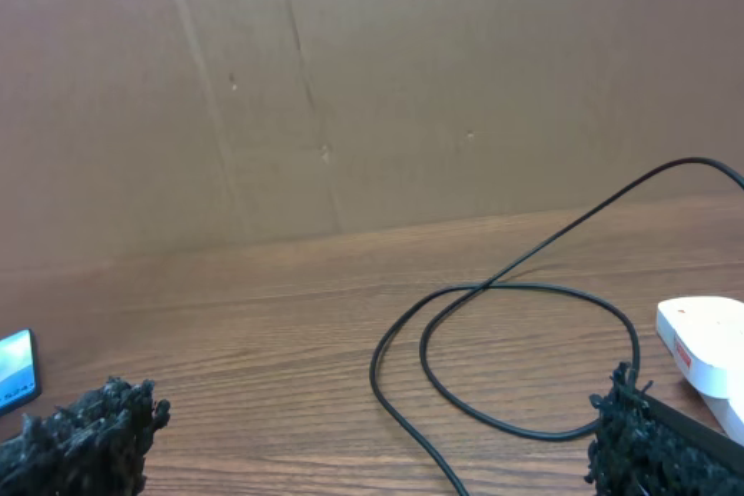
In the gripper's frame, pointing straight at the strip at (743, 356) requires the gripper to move down.
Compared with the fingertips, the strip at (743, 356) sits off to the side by 20.7 cm right.
